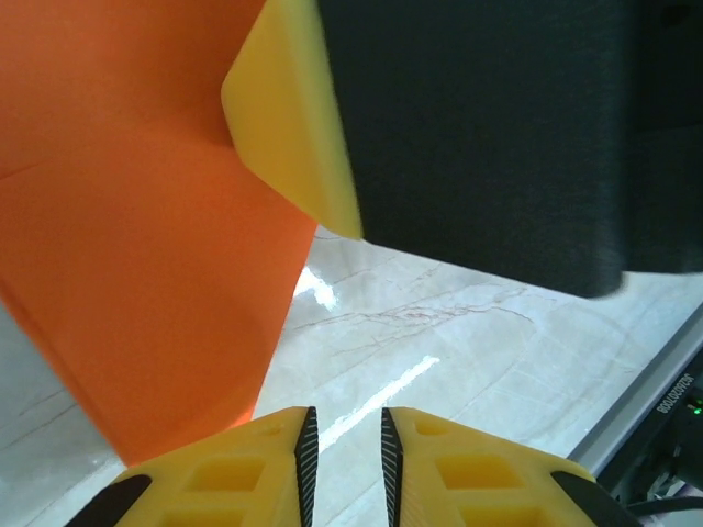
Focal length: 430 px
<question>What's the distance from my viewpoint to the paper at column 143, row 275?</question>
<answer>3.4 in</answer>
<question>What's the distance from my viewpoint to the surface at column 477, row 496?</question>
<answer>2.2 in</answer>
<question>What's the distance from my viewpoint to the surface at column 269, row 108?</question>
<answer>2.6 in</answer>
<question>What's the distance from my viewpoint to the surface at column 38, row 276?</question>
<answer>3.0 in</answer>
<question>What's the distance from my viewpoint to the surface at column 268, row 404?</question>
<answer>4.4 in</answer>
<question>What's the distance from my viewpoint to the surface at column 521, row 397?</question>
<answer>7.4 in</answer>
